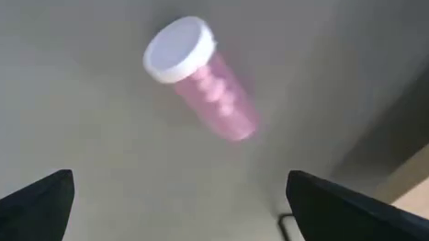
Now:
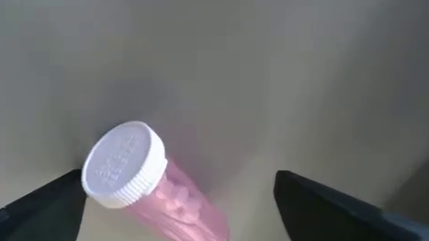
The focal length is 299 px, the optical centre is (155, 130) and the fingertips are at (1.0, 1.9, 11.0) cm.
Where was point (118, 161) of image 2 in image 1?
[175, 46]
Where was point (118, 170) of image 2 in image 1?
[174, 53]
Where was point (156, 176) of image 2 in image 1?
[202, 60]
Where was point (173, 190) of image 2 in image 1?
[213, 83]
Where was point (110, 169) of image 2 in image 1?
[169, 51]
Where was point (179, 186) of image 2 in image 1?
[219, 78]
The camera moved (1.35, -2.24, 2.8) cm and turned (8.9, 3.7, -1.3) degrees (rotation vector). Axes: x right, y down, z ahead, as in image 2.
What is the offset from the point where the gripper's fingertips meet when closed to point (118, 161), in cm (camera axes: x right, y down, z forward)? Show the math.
In image 1: (175, 46)
Lens distortion: small
Corrected for the turn = (175, 46) rotated by (-8.9, -3.7, 1.3) degrees = (157, 95)
Shift in y = 95 - 161 = -66 px
Pixels from centre = 95 - 130 = -35 px
Depth = (focal length · move down - pixels from centre · move ahead) / shift = (299 · (-2.24) - (-35) · 2.8) / (-66) = (-669.76 - (-98)) / (-66) = -571.76 / (-66) = 8.7 cm
Right of the camera = (x - centre x) · depth / focal length = (118 - 155) · 8.7 / 299 = -1.1 cm
Down from the camera = (y - centre y) · depth / focal length = (161 - 130) · 8.7 / 299 = 0.9 cm
From the fingertips = (right, down, depth) - fingertips = (-1.1, 0.9, 8.7) - (1.0, 1.9, 11.0) = (-2.1, -1.0, -2.3) cm
Between the fingers? maybe
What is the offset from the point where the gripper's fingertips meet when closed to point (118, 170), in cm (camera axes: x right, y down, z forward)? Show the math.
In image 1: (174, 53)
Lens distortion: small
Corrected for the turn = (174, 53) rotated by (-8.9, -3.7, 1.3) degrees = (156, 101)
Shift in y = 101 - 170 = -69 px
Pixels from centre = 101 - 130 = -29 px
Depth = (focal length · move down - pixels from centre · move ahead) / shift = (299 · (-2.24) - (-29) · 2.8) / (-69) = (-669.76 - (-81.2)) / (-69) = -588.56 / (-69) = 8.5 cm
Right of the camera = (x - centre x) · depth / focal length = (118 - 155) · 8.5 / 299 = -1.1 cm
Down from the camera = (y - centre y) · depth / focal length = (170 - 130) · 8.5 / 299 = 1.1 cm
From the fingertips = (right, down, depth) - fingertips = (-1.1, 1.1, 8.5) - (1.0, 1.9, 11.0) = (-2.1, -0.8, -2.5) cm
Between the fingers? maybe
